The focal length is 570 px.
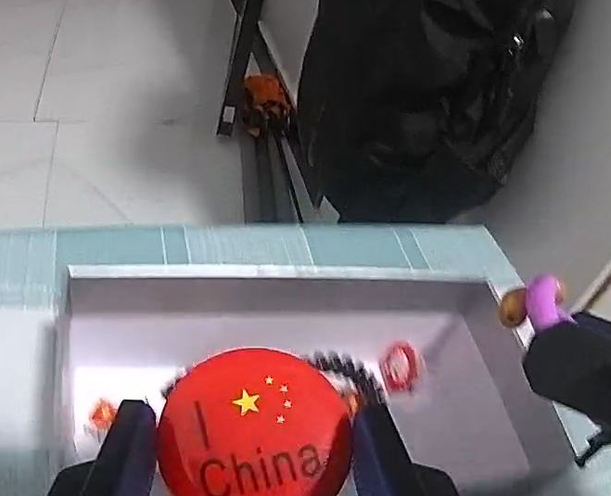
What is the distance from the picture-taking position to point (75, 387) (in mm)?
219

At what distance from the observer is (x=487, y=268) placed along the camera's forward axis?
0.36 m

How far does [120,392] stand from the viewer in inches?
8.94

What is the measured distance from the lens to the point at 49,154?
1.00 m

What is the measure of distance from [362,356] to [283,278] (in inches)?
2.72

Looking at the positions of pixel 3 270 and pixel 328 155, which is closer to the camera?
pixel 3 270

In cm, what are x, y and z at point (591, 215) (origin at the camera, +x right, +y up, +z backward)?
(25.5, 3.1, -46.4)

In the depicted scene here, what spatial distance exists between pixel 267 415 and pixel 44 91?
49.03 inches

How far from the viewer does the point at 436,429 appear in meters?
0.26

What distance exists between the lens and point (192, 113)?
121.9 centimetres

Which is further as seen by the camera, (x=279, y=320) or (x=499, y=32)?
(x=499, y=32)

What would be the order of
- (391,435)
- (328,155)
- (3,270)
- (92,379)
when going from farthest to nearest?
(328,155) > (3,270) > (92,379) > (391,435)

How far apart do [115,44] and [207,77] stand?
284 millimetres

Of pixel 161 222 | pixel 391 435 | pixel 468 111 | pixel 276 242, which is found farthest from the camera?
pixel 161 222

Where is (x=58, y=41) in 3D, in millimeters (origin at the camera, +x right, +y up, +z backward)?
(-636, 556, -1336)

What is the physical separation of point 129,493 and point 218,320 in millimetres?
142

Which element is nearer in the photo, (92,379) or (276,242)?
(92,379)

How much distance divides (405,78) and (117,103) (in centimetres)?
88.0

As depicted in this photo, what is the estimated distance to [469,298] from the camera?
0.26 metres

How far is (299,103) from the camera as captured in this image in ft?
2.16

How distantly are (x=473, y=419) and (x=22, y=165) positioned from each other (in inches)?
37.73

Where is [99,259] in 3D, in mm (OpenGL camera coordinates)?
(-107, -5, -286)

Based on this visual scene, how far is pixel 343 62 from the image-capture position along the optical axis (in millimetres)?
546
